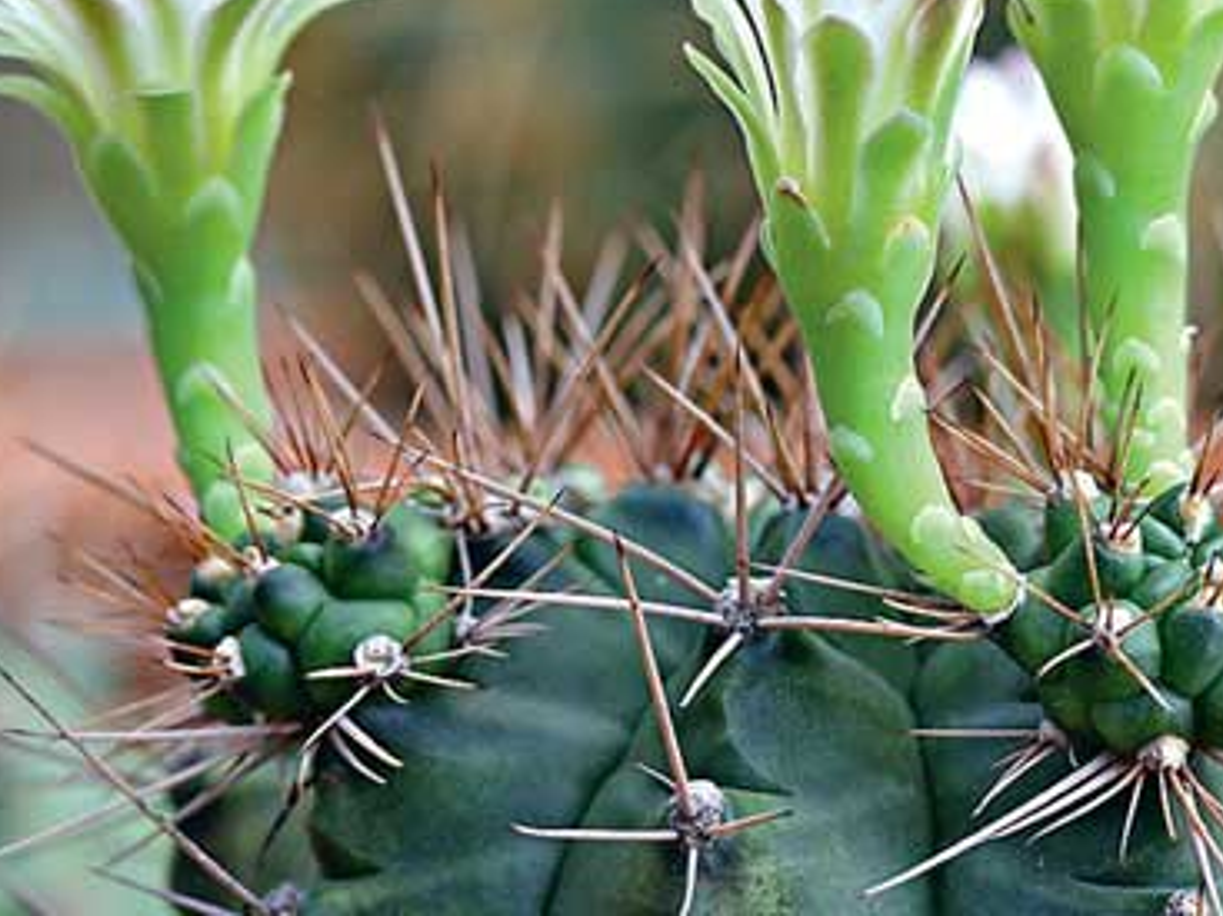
[INFO] Distance (the green flower tube at column 1128, row 8, the green stem at column 888, row 408): 3.3 cm
[INFO] camera range to the green flower tube at column 1128, row 8: 27.0 cm
[INFO] depth at the green stem at column 888, row 408: 26.4 cm
[INFO] depth of pixel column 311, row 684: 27.5 cm
[INFO] lens-to-pixel column 624, row 701 distance: 28.1 cm
[INFO] pixel column 268, row 604 z-depth: 27.5 cm
